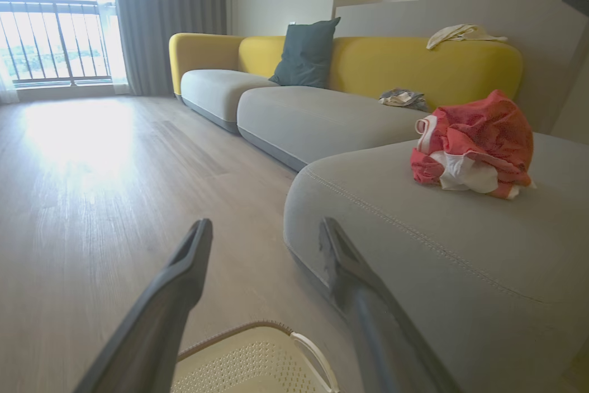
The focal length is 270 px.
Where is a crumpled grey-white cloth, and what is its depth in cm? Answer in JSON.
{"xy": [401, 98], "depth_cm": 120.6}
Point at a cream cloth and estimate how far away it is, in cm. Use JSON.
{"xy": [462, 32], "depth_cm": 123.6}
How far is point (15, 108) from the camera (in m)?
2.422
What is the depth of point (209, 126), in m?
2.130
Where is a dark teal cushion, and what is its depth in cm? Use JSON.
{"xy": [306, 53], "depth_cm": 175.3}
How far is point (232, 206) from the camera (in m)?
1.124
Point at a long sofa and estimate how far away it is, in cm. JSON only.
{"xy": [409, 70], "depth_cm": 133.2}
